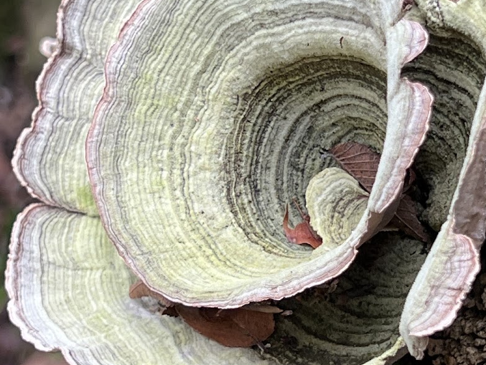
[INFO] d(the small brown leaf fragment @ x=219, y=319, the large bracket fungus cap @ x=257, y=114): 4 cm.
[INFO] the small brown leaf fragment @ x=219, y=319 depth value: 18 cm.
